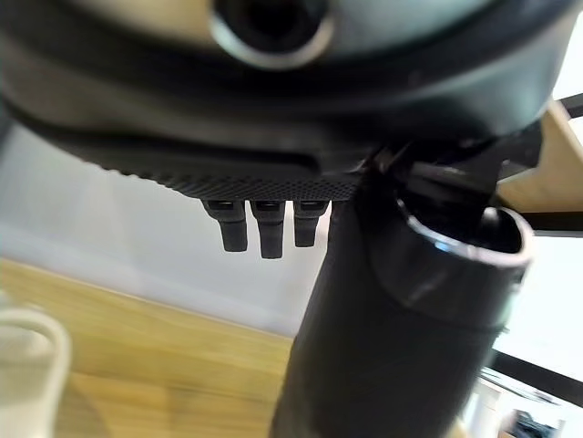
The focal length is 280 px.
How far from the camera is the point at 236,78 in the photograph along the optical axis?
0.050 metres

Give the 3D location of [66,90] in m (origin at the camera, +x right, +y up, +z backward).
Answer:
(-0.043, 0.025, -0.050)

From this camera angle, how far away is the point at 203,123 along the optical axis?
2.19 inches

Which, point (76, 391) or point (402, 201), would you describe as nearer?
point (402, 201)

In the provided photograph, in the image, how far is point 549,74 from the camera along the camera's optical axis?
50 mm

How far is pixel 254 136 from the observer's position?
2.29 inches

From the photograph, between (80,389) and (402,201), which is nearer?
(402,201)

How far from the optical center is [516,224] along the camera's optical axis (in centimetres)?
6.4

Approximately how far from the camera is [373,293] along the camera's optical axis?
62 millimetres

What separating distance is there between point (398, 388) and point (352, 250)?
33mm

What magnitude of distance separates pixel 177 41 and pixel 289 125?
0.023 metres

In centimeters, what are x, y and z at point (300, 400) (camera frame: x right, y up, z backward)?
(-0.1, -4.6, -7.6)

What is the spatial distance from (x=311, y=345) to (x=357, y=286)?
22 mm

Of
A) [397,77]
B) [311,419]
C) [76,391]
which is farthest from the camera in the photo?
[76,391]

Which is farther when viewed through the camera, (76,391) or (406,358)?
(76,391)

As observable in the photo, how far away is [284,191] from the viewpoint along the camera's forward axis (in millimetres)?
88

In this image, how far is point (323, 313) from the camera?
7.1cm

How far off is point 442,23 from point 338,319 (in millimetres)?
61

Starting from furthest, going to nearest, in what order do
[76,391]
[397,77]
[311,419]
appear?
1. [76,391]
2. [311,419]
3. [397,77]

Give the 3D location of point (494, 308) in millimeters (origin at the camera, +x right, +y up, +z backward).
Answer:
(39, -16, -57)

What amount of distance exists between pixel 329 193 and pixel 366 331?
4.4cm

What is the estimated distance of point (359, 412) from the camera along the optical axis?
68mm
